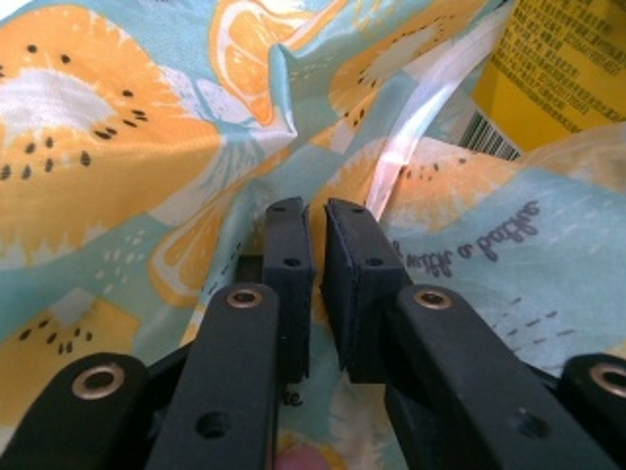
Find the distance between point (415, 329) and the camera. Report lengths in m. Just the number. 0.067
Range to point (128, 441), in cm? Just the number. 5.2
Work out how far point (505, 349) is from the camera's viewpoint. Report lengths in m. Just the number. 0.063
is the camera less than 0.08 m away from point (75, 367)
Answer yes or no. yes
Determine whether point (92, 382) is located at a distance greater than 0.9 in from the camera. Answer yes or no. yes
